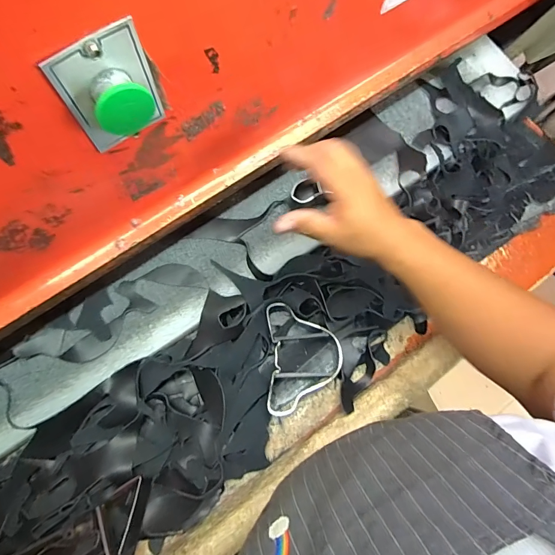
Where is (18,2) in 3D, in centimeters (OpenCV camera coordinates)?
(-12.7, -13.5, 18.3)

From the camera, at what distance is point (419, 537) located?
20.4cm

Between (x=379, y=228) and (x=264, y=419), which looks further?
(x=264, y=419)

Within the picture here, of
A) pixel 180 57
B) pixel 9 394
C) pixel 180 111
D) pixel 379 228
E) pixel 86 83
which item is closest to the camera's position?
pixel 86 83

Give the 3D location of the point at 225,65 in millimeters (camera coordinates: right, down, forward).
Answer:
(-43, -173, 303)

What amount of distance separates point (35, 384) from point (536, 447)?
48.9cm

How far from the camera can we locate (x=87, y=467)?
17.26 inches

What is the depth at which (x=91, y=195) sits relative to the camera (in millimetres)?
333

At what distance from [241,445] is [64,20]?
41.7cm

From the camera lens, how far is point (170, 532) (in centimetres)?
41.8

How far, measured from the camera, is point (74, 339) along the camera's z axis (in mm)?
448

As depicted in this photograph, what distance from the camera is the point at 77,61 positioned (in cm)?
22.2

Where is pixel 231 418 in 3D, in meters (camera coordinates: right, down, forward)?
(-0.054, 0.167, 0.442)

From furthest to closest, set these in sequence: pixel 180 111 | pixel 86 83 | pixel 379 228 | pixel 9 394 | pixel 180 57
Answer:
pixel 9 394 > pixel 379 228 > pixel 180 111 > pixel 180 57 > pixel 86 83

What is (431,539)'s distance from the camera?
0.661ft

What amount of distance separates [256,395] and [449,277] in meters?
0.258

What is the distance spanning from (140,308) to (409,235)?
326 millimetres

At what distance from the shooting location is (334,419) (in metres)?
0.443

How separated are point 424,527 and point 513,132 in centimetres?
61.6

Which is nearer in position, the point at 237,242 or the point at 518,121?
the point at 237,242

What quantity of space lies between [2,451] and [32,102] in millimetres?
387

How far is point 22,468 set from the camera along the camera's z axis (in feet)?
1.406

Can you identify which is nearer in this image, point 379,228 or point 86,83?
point 86,83
